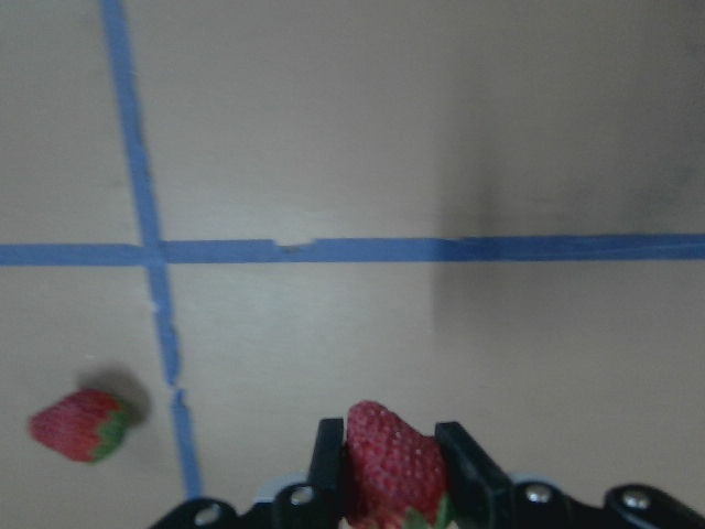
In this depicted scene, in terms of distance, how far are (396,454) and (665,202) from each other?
13.4 centimetres

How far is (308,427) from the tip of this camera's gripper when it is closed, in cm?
7.9

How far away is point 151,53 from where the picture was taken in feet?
0.638

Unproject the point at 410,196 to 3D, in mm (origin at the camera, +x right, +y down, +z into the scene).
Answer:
(22, -27, 197)

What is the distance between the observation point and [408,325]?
0.694ft

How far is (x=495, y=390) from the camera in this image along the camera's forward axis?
215 millimetres

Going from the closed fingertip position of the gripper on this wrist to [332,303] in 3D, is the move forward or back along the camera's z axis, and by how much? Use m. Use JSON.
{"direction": "forward", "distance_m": 0.053}

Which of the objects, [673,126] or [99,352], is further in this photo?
[99,352]

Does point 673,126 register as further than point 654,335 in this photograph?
No

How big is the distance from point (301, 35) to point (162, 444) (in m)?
0.194

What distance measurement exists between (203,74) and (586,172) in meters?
0.147

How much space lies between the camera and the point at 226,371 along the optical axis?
0.229 metres

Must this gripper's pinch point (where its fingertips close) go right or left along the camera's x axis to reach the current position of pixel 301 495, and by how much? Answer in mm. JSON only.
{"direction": "left", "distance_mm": 24}

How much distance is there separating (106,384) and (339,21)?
0.623 ft

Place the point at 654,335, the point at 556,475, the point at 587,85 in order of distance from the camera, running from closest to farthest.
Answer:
the point at 587,85, the point at 654,335, the point at 556,475

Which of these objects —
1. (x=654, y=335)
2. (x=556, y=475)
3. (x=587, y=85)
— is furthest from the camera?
(x=556, y=475)

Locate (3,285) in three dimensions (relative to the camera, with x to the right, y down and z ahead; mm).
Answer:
(-160, 9, 232)

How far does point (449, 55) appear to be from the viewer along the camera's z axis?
181 millimetres

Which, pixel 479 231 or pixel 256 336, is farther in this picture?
pixel 256 336

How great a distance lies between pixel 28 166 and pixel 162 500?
6.66 inches

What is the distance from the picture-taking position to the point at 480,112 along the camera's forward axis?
185 mm

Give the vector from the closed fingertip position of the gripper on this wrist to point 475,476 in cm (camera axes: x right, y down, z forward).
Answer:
(1.6, -0.8, -4.0)

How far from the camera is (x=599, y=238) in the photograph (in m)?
0.192

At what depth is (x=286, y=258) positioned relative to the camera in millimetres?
210

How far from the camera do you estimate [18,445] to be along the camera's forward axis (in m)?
0.258

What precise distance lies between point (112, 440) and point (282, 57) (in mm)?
176

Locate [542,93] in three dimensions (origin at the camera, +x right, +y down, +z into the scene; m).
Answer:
(0.067, -0.061, 0.181)
